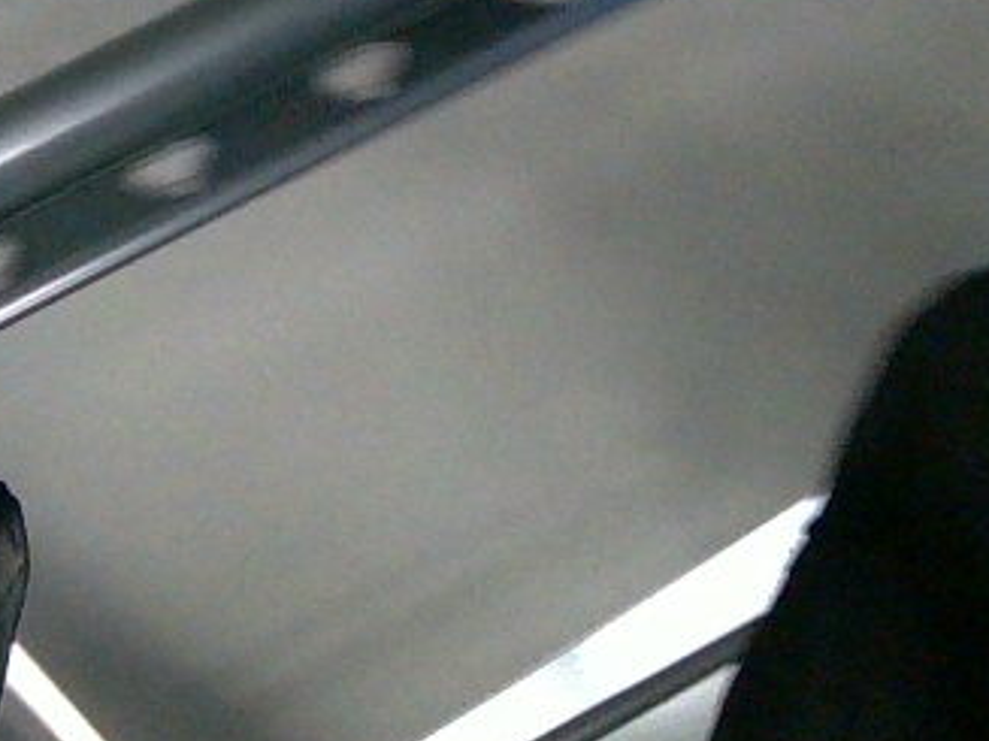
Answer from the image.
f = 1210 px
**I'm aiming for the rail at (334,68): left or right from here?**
Left, no doubt.

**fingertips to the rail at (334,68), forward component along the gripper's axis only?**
Approximately 21.9 centimeters.

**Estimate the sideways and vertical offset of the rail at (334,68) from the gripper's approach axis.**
You'd move 2.4 centimeters left and 3.4 centimeters down.

